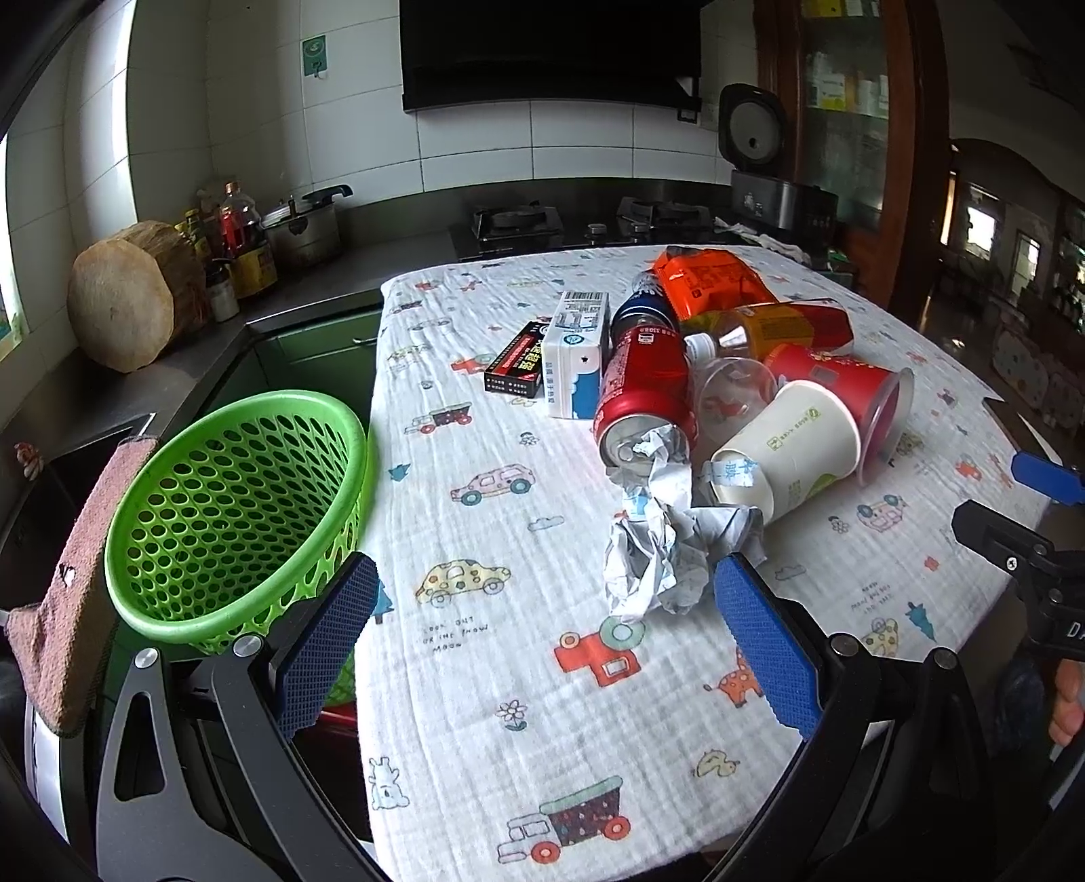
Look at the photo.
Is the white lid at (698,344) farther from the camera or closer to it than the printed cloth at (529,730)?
Farther.
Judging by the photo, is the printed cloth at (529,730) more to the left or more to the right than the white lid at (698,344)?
Left.
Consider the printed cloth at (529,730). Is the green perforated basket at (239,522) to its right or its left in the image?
Left.
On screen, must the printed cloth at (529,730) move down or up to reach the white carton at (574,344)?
Up.
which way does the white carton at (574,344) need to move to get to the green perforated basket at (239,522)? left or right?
Left.
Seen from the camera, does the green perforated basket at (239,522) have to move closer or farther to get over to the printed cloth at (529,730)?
Closer.
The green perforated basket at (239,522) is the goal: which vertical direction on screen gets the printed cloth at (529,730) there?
Up.
